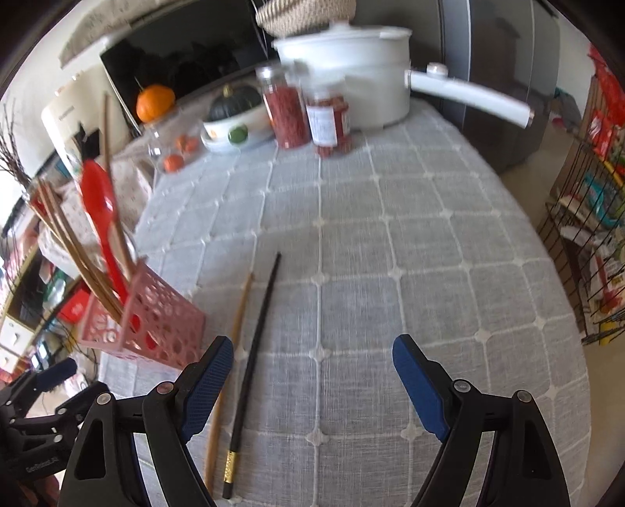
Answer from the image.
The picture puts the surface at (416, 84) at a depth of 0.26 m.
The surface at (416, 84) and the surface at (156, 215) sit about 0.48 m from each other.
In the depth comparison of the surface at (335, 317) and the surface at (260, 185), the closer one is the surface at (335, 317).
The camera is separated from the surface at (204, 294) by 0.24 m.
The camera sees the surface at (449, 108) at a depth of 0.37 m.
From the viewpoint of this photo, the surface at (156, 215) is 0.34 m away.
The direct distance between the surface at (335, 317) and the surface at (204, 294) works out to 0.14 m.
